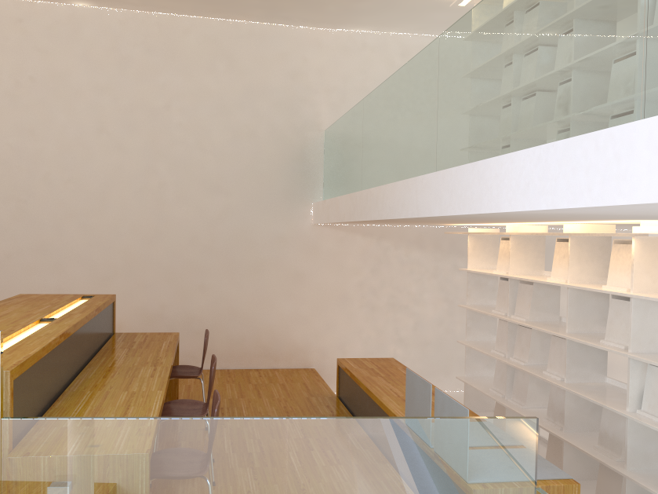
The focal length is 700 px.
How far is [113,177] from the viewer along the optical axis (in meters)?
7.05

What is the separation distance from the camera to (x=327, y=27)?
7.37 meters

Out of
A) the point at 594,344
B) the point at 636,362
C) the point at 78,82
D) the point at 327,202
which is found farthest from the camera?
the point at 78,82

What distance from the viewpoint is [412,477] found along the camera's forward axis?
2632mm

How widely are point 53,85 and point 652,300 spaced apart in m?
5.83

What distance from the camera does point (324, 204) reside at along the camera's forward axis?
671 cm

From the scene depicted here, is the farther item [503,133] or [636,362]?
[636,362]

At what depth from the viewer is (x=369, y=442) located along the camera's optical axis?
2611 mm

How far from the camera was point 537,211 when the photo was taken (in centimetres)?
258

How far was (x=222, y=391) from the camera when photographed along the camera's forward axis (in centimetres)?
628

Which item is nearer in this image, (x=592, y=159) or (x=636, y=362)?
(x=592, y=159)

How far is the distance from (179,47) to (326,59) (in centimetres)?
153

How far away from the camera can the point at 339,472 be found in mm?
2602

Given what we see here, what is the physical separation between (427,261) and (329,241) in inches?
43.9

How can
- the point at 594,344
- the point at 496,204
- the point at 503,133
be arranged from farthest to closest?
the point at 594,344
the point at 503,133
the point at 496,204

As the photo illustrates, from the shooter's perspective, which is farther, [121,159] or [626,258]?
[121,159]

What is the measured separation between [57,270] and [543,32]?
5.69m

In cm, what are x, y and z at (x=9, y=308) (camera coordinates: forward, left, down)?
(458, 214, 41)

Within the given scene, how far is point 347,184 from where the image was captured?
6.20m

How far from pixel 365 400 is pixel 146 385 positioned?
1.93 m

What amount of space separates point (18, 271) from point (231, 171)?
2377 millimetres

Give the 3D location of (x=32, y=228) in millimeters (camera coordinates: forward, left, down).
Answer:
(6922, 2990, -190)

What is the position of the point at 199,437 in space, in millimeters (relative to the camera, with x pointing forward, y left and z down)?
(2548, 479, 702)
